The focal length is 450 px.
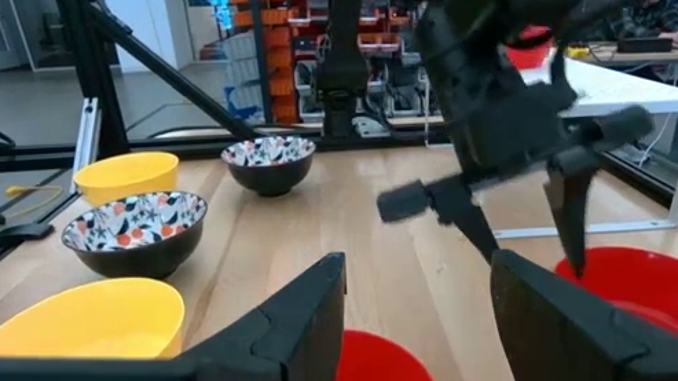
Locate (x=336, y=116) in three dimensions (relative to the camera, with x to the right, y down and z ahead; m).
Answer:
(-0.003, -0.120, 0.730)

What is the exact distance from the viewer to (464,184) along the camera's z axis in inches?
11.64

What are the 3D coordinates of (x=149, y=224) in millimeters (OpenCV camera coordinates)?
(-189, 35, 462)

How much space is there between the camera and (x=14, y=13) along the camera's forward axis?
471.0cm

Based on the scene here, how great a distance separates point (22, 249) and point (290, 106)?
2417mm

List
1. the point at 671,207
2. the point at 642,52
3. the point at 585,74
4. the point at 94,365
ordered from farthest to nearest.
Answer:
the point at 642,52 > the point at 585,74 > the point at 671,207 > the point at 94,365

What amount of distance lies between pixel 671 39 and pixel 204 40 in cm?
415.7

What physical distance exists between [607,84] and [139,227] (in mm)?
514

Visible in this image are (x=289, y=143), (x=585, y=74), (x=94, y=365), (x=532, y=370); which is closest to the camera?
(x=94, y=365)

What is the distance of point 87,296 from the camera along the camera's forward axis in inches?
13.18

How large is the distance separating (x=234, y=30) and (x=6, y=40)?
11.322 feet

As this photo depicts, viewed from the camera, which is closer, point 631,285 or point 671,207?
point 631,285

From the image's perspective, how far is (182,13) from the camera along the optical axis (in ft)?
15.223

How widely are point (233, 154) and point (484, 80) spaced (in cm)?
39.4

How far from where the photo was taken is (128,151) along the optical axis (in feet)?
2.477

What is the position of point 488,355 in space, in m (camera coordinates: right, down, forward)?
(0.105, 0.116, 0.305)

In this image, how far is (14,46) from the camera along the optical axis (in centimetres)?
483.8

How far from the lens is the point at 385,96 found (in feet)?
7.784

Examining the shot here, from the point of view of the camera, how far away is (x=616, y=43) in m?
2.238

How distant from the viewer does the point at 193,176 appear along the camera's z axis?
0.671 metres

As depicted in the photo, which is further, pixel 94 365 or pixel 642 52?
pixel 642 52

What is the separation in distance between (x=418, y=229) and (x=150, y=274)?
263mm

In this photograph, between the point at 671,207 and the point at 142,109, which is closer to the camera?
the point at 671,207
